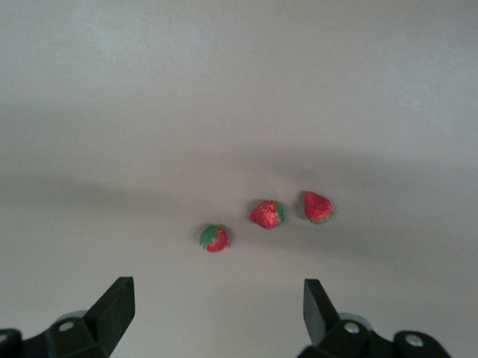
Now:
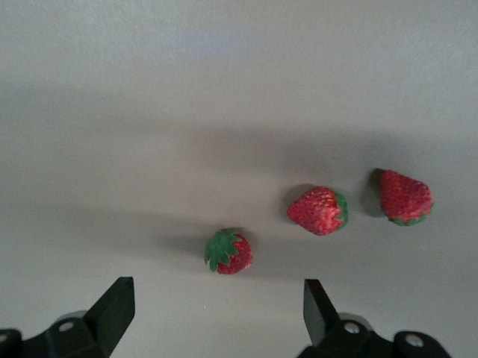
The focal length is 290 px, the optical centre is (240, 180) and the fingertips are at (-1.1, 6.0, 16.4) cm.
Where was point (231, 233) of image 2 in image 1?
[216, 227]
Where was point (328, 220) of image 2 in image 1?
[270, 220]
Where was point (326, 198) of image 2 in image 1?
[270, 207]
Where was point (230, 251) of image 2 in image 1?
[215, 238]
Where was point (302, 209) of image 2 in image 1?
[257, 214]
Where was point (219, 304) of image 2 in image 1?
[208, 273]
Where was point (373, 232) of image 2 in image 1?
[298, 227]
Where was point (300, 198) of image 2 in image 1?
[257, 207]
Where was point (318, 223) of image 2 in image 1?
[265, 222]
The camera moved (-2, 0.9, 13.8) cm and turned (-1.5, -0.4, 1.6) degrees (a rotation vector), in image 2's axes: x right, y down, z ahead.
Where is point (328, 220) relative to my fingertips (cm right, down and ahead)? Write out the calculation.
Match in image 1: (270, 220)
Lens distortion: small
Without the rotation = (270, 220) rotated by (1.5, 0.4, -1.6) degrees = (273, 211)
Disparity in x = 273 − 328 = -55 px
Pixels from centre = 273 − 240 = 33 px
Depth = (focal length × move right − pixels from centre × move ahead) / disparity = (290 × (-2) − 33 × 13.8) / (-55) = (-580 − 455.4) / (-55) = -1035.4 / (-55) = 18.8 cm
Right of the camera = (x − centre x) × depth / focal length = (328 − 240) × 18.8 / 290 = 5.7 cm
Down from the camera = (y − centre y) × depth / focal length = (220 − 180) × 18.8 / 290 = 2.6 cm
Offset = (right, down, depth) − fingertips = (5.7, 2.6, 18.8) − (-1.1, 6.0, 16.4) = (6.8, -3.4, 2.4) cm
Between the fingers? no
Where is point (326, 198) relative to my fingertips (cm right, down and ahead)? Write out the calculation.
Match in image 1: (270, 207)
Lens distortion: small
Without the rotation = (270, 207) rotated by (1.5, 0.4, -1.6) degrees = (273, 199)
Disparity in x = 273 − 326 = -53 px
Pixels from centre = 273 − 240 = 33 px
Depth = (focal length × move right − pixels from centre × move ahead) / disparity = (290 × (-2) − 33 × 13.8) / (-53) = (-580 − 455.4) / (-53) = -1035.4 / (-53) = 19.5 cm
Right of the camera = (x − centre x) × depth / focal length = (326 − 240) × 19.5 / 290 = 5.8 cm
Down from the camera = (y − centre y) × depth / focal length = (198 − 180) × 19.5 / 290 = 1.2 cm
Offset = (right, down, depth) − fingertips = (5.8, 1.2, 19.5) − (-1.1, 6.0, 16.4) = (6.9, -4.8, 3.1) cm
Between the fingers? no
